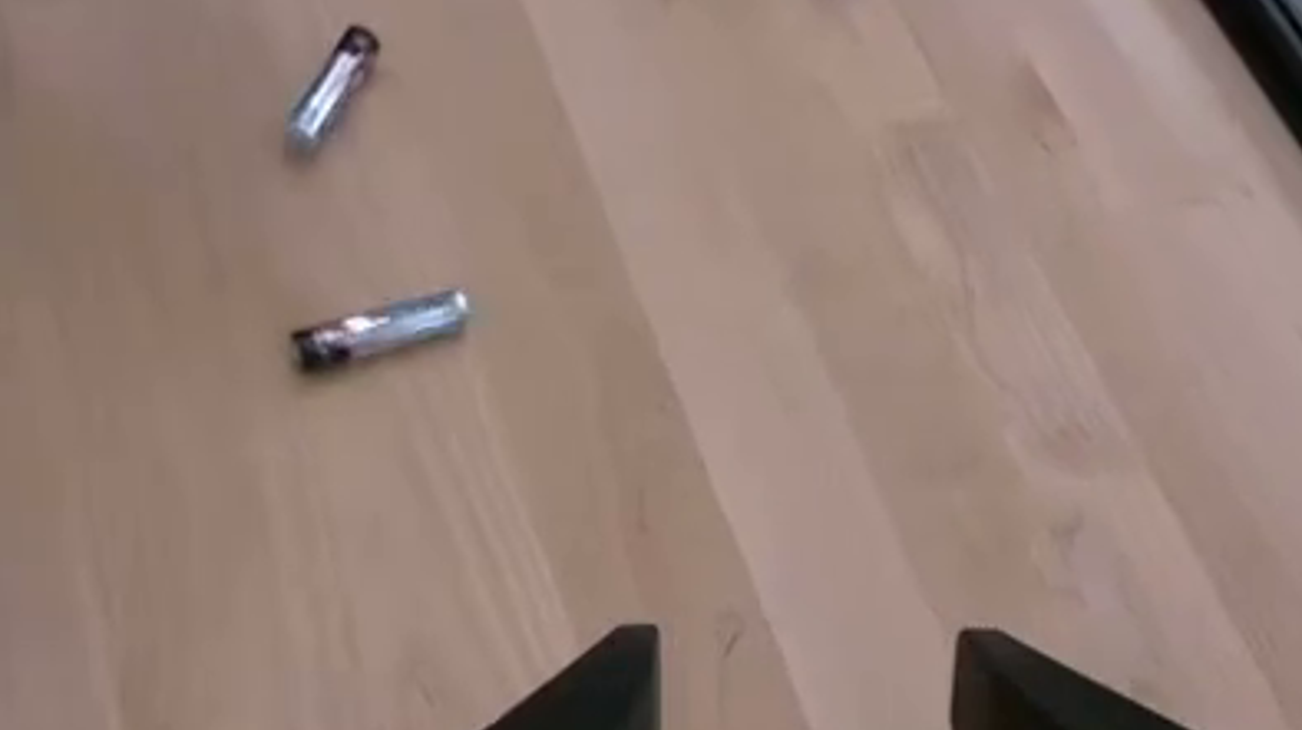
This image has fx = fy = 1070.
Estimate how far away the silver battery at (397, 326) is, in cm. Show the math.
Physical span ≈ 4.4 cm
Opposite edges: (295, 354), (467, 307)
Span in the image = √((467 - 295)² + (354 - 307)²) = 178 px
Depth = focal length × physical span / span in the image = 1070 × 4.4 / 178 = 26.4 cm
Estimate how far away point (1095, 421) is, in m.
0.327
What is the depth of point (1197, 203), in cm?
39.3
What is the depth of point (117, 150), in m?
0.267
